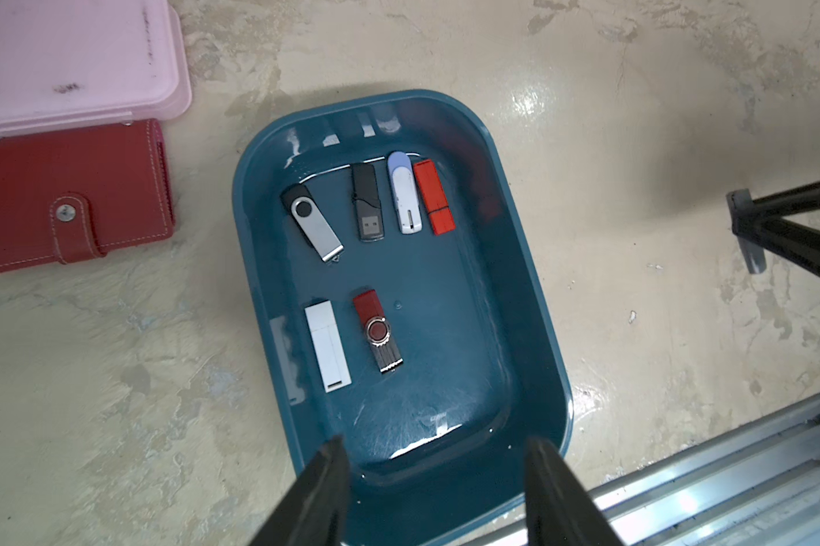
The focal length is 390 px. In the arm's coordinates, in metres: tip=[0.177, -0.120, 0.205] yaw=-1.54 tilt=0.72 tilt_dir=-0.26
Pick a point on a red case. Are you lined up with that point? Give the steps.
Red case: at (94, 170)
Where the gripper would land if lowered straight down: (379, 376)
Gap right in the image ~ -0.183 m
Gap up in the image ~ 0.124 m
Image right, in the arm's axes = (cos(yaw), sin(yaw)) = (cos(-1.54), sin(-1.54)) = (0.031, -1.000)
Image up, in the arm's axes = (-sin(yaw), cos(yaw)) = (1.000, 0.031)
Move = gap right * image right + gap up * image up = -0.183 * (0.031, -1.000) + 0.124 * (1.000, 0.031) = (0.118, 0.187) m
Goal = tip + move = (0.177, -0.120) + (0.118, 0.187) = (0.295, 0.067) m
Distance to move = sqrt(0.118**2 + 0.187**2) = 0.221 m
Lined up (within 0.02 m)? 0.221 >= 0.02, so no
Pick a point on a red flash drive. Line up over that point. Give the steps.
Red flash drive: at (432, 194)
Where the gripper would land if lowered straight down: (379, 376)
Gap right in the image ~ 0.036 m
Gap up in the image ~ 0.126 m
Image right, in the arm's axes = (cos(yaw), sin(yaw)) = (cos(-1.54), sin(-1.54)) = (0.031, -1.000)
Image up, in the arm's axes = (-sin(yaw), cos(yaw)) = (1.000, 0.031)
Move = gap right * image right + gap up * image up = 0.036 * (0.031, -1.000) + 0.126 * (1.000, 0.031) = (0.127, -0.032) m
Goal = tip + move = (0.177, -0.120) + (0.127, -0.032) = (0.304, -0.152) m
Distance to move = sqrt(0.127**2 + (-0.032)**2) = 0.131 m
Lined up before moving (within 0.02 m)? 0.131 >= 0.02, so no
